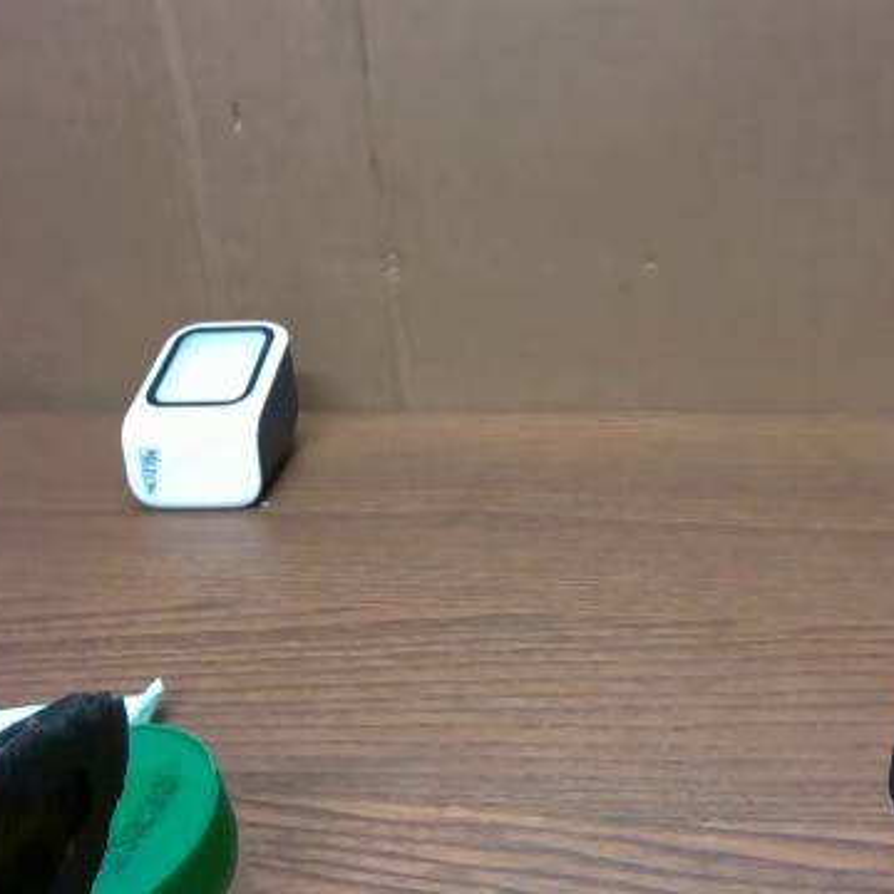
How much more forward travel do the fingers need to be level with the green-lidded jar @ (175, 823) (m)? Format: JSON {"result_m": 0.075}
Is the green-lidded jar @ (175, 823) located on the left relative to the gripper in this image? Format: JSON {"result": true}
